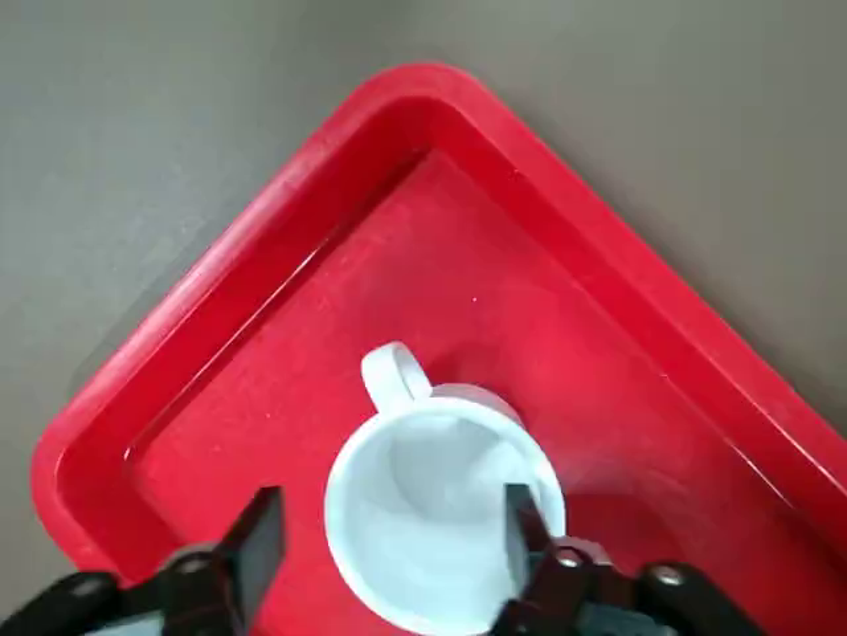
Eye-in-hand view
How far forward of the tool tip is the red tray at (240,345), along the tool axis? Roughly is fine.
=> Close to 3 in.
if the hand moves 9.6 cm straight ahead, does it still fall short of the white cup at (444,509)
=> no
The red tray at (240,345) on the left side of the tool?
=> yes
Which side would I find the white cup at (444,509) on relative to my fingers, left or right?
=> Confirmed: right.
